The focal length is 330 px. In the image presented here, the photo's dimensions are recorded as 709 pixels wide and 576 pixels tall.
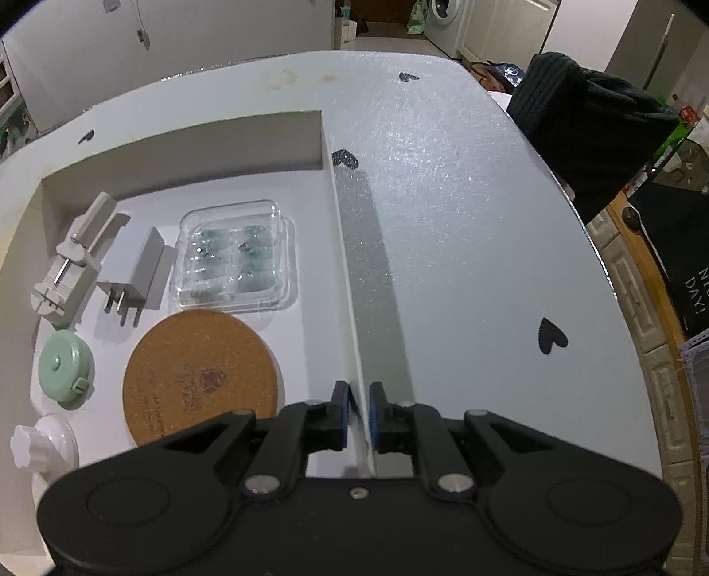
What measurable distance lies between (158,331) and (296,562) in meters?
0.175

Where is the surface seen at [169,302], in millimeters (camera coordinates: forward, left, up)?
(186, 125, 3)

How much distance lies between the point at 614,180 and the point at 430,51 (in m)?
2.317

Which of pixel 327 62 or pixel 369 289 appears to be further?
pixel 327 62

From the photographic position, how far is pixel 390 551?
4.0cm

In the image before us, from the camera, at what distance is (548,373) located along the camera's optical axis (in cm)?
18.9

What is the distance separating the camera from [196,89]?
0.302 meters

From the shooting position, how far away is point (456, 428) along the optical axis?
0.266 ft

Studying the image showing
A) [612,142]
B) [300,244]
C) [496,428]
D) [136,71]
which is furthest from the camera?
[136,71]

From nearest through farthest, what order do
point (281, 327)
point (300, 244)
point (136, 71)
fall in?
1. point (281, 327)
2. point (300, 244)
3. point (136, 71)

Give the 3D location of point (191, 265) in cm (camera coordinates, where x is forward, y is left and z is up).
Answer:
(19.7, 11.4, 2.8)

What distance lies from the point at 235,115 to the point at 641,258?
4.459 ft

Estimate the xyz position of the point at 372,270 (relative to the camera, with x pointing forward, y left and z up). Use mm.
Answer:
(210, -6, 24)

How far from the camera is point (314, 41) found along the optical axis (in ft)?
2.493

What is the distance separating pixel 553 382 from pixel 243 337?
0.635ft

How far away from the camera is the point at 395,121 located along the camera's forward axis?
28.4 centimetres

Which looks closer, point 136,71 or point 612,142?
point 612,142

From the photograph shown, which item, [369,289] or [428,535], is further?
[369,289]

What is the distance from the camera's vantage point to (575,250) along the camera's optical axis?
0.775 feet

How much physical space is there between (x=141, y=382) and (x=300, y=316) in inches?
4.12

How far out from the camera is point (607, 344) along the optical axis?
0.659ft

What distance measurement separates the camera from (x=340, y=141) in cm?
26.4

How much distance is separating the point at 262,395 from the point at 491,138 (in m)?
0.313
